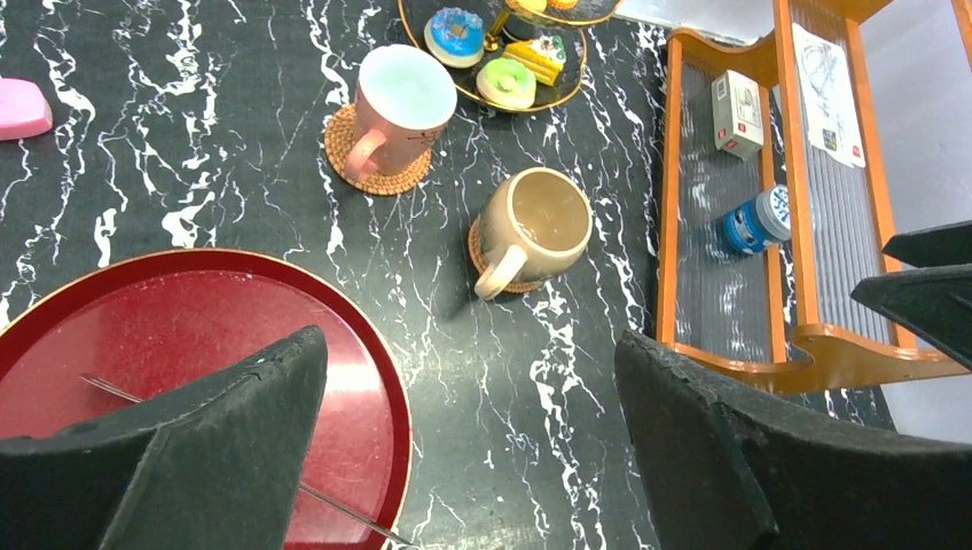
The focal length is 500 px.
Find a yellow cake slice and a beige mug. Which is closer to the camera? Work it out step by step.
Yellow cake slice: pixel (541, 54), depth ≈ 58.0 cm
Beige mug: pixel (534, 218), depth ≈ 49.7 cm
Compare the depths: 49.7 < 58.0
Closer to the camera: beige mug
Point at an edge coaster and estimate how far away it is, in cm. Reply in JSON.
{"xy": [379, 183], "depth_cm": 48.5}
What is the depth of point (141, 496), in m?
0.066
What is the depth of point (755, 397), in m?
0.091
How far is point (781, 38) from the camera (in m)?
0.564
